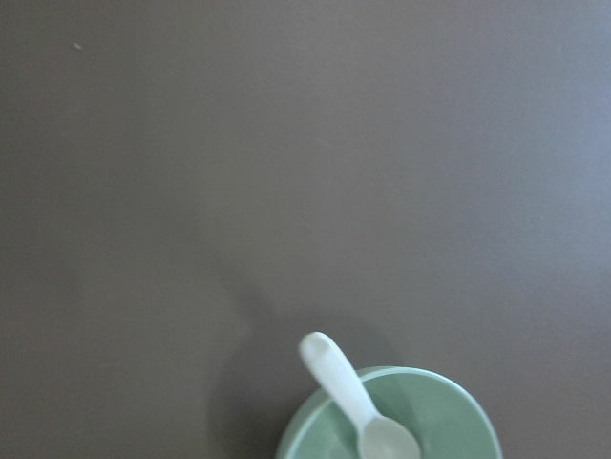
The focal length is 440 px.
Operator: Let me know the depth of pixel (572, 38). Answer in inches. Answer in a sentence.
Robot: It's about 14.4 inches away.
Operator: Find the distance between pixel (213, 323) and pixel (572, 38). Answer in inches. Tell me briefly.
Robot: About 14.3 inches apart.
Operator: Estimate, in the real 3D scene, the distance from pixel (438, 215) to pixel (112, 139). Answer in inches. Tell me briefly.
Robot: About 8.9 inches apart.
